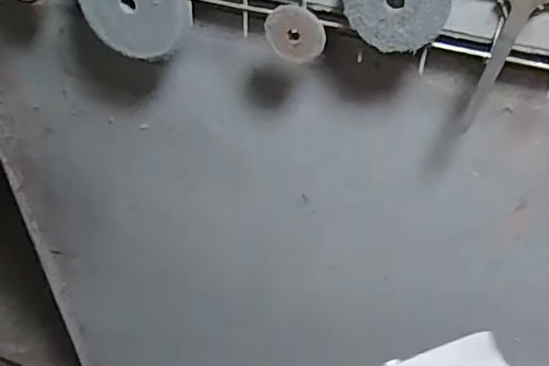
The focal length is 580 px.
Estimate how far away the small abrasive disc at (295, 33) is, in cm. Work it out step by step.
Endpoints: (264, 33), (325, 33)
Real size ~ 5.5 cm
Size in pixels = 325 - 264 = 61 px
Distance = focal length * real size / size in pixels = 580 * 5.5 / 61 = 52.3 cm
